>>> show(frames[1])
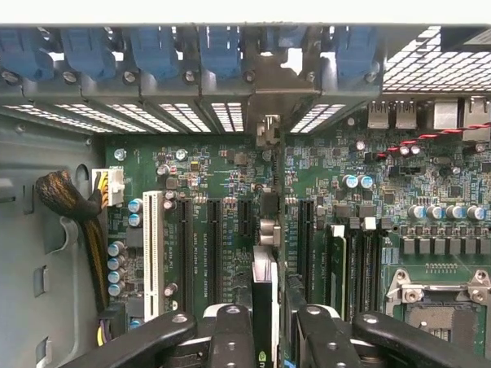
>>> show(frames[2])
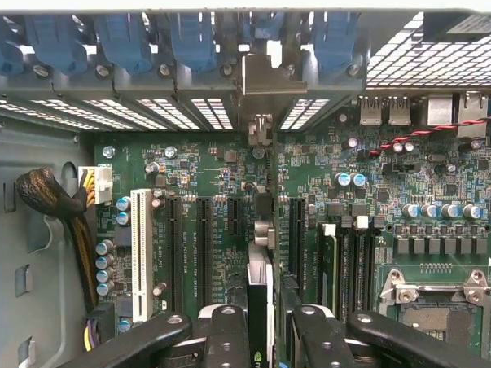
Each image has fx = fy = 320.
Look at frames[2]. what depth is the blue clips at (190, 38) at 3.6 inches
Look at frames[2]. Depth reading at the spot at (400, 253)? 8.2 inches
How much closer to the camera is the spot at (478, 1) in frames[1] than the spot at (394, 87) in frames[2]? 4.3 inches
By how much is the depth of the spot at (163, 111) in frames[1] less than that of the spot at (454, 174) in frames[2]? 2.8 inches
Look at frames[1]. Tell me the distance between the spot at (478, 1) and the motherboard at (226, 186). 6.7 inches
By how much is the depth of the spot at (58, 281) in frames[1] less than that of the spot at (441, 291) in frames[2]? 1.3 inches
